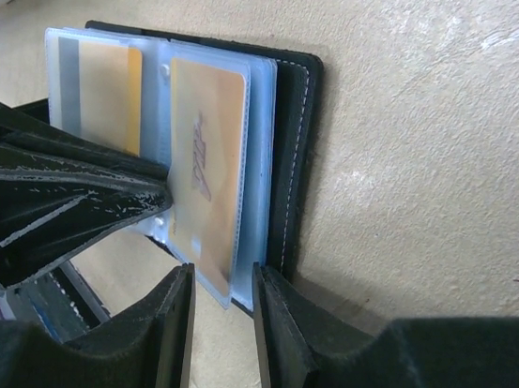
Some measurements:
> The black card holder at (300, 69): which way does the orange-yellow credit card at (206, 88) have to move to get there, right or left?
Right
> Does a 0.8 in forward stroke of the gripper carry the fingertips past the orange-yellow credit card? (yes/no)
No
